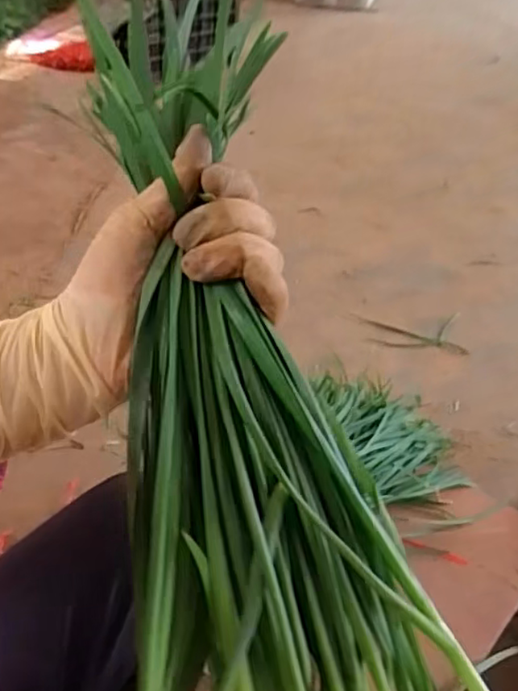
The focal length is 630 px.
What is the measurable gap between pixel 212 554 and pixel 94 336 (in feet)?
0.375

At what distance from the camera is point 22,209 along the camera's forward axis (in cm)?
193.2

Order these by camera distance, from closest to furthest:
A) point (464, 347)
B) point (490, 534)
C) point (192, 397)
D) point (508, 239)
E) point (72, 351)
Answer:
1. point (192, 397)
2. point (72, 351)
3. point (490, 534)
4. point (464, 347)
5. point (508, 239)

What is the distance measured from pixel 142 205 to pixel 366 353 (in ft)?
3.907

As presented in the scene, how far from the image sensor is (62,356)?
0.953 feet

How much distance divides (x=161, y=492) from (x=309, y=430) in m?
0.067

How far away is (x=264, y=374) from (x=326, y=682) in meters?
0.127

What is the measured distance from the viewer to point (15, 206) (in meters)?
1.943

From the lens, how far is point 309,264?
1705 mm

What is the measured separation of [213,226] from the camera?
0.284 meters

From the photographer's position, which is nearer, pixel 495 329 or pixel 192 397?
pixel 192 397

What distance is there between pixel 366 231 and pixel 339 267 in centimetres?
24.9

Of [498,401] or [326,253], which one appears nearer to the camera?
[498,401]

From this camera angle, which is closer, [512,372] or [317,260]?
[512,372]

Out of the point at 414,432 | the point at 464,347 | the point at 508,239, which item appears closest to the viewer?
the point at 414,432

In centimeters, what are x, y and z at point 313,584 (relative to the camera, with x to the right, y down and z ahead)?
(2.2, 9.7, 24.6)

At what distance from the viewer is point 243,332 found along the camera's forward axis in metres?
0.277

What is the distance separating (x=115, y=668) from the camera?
44.2cm

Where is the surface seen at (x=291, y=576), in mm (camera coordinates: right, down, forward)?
(13, 93, 246)

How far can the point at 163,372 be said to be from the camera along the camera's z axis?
0.888 feet

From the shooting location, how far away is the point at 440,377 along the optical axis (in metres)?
1.383

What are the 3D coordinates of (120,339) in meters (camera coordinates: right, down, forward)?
(-0.064, -0.003, 0.287)
